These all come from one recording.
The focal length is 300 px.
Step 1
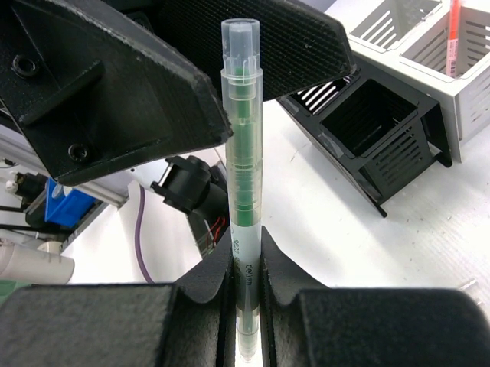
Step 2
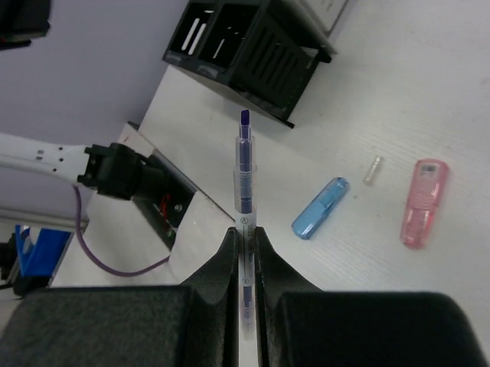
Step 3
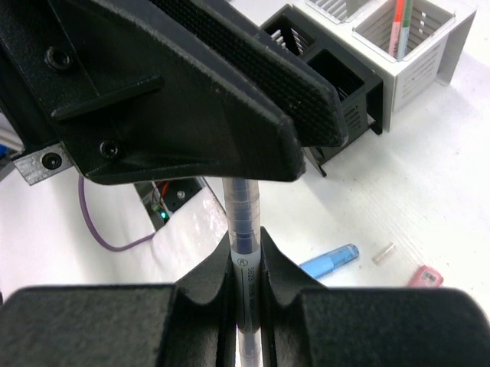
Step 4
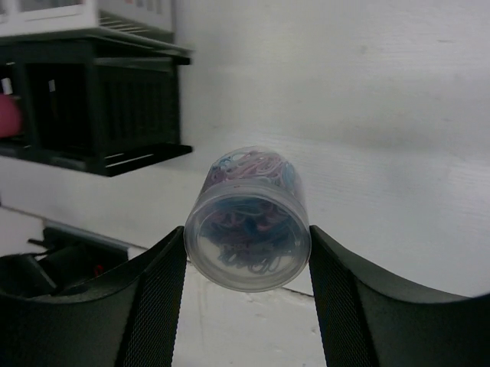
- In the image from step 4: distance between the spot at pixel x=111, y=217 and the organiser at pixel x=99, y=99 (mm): 269
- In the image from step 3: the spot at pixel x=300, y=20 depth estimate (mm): 391
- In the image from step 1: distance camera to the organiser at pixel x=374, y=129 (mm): 408
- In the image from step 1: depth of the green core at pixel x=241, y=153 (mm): 76
